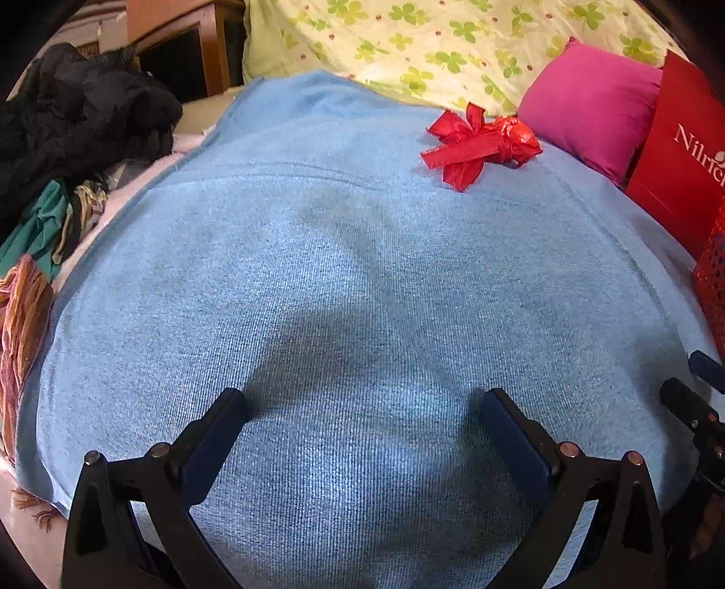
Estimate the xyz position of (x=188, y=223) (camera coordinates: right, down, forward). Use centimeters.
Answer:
(-14.3, -7.2, 18.8)

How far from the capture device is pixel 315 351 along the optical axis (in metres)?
0.118

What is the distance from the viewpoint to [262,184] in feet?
0.716

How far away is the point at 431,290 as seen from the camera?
139 millimetres

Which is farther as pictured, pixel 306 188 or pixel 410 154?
pixel 410 154

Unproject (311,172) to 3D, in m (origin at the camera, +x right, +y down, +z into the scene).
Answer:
(-0.046, -0.128, 0.233)

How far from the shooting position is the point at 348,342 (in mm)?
120

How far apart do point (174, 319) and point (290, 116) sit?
1.506 feet

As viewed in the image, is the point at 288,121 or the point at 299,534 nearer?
the point at 299,534

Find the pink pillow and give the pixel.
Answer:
(594,99)

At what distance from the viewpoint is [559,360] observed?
108 mm

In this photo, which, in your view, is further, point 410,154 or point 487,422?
point 410,154

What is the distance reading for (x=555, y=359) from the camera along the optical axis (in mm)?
108

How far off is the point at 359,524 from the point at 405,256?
13.5 centimetres

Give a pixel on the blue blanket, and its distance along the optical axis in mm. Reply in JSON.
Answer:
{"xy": [363, 294], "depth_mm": 134}

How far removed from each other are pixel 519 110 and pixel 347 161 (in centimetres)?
59.0

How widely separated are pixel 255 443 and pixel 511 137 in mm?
373

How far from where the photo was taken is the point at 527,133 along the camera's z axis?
243 millimetres

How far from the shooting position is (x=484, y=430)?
9.5 cm

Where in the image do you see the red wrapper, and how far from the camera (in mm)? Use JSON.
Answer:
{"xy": [483, 145], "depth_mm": 210}
